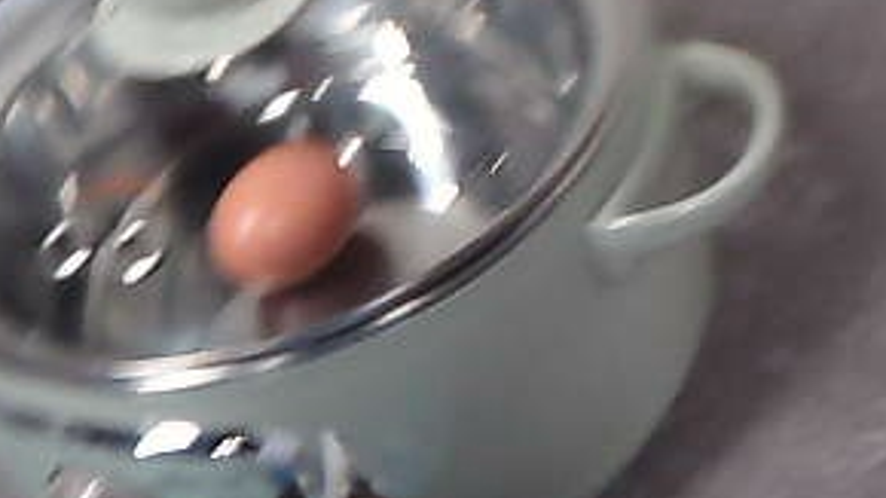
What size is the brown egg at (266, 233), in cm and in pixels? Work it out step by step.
Physical size ≈ 5.3 cm
Endpoints: (226, 274), (339, 161)
Size in the image = √((339 - 226)² + (274 - 161)²) = 160 px
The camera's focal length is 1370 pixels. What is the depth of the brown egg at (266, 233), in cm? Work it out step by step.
Depth = focal length × physical size / size in the image = 1370 × 5.3 / 160 = 45.4 cm
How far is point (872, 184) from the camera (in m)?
0.490
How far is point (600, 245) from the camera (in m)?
0.353
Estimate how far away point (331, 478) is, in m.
0.131
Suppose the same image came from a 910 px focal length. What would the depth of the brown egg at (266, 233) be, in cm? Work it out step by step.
Depth = focal length × physical size / size in the image = 910 × 5.3 / 160 = 30.1 cm
